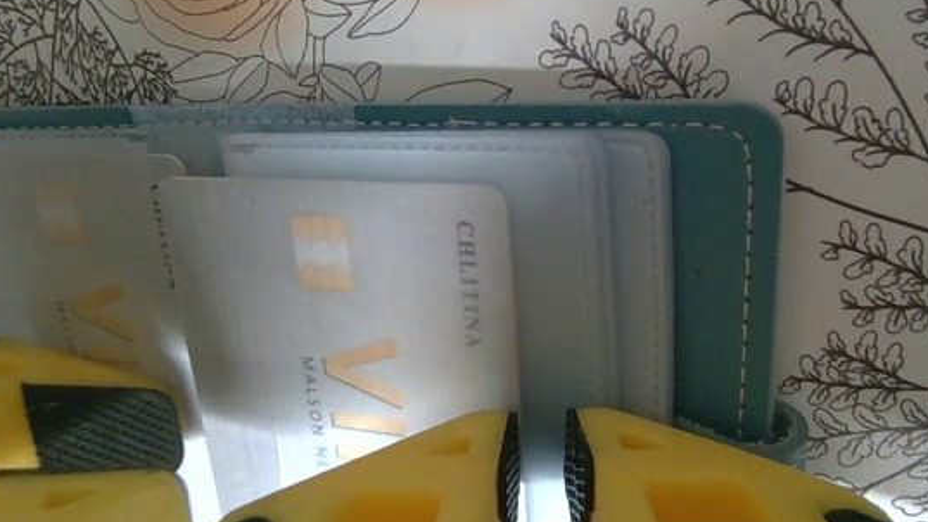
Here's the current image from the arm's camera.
Aligning the claw with the silver card near (363, 287) in the tool frame takes one inch to the left and one inch up.
In the photo, the card holder near (707, 234) is found to the right of the gripper.
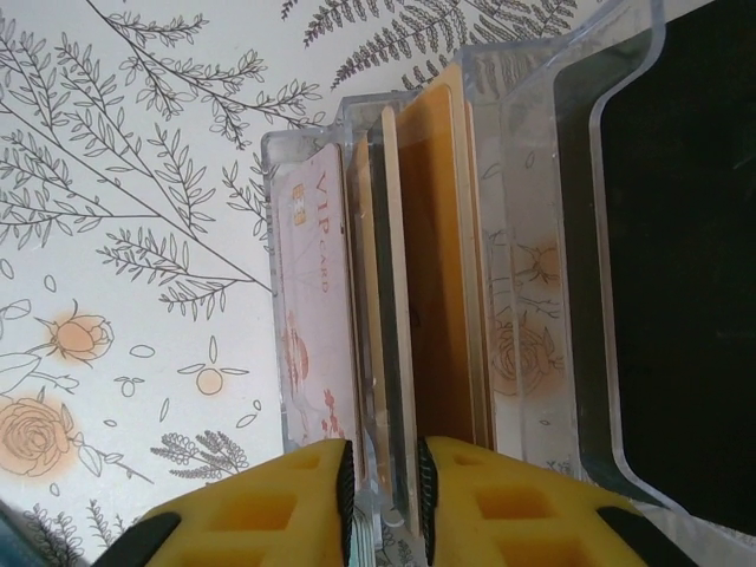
Aligning the claw with the tray near (520, 236) in the tool frame takes two inches to the right and one inch up.
In the photo, the pink VIP card near (317, 331) is found to the left of the gripper.
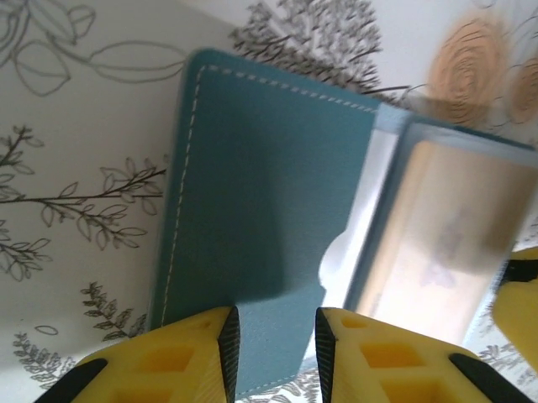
In the photo, the pale card near (445, 236) is found to the right of the gripper.
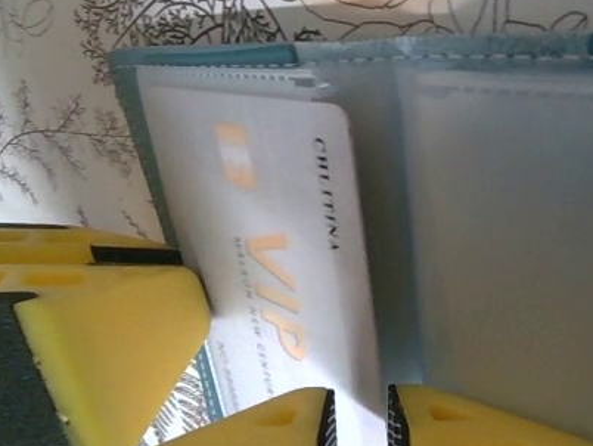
In the photo, the pale VIP card near (270, 282) is found to the left of the gripper.
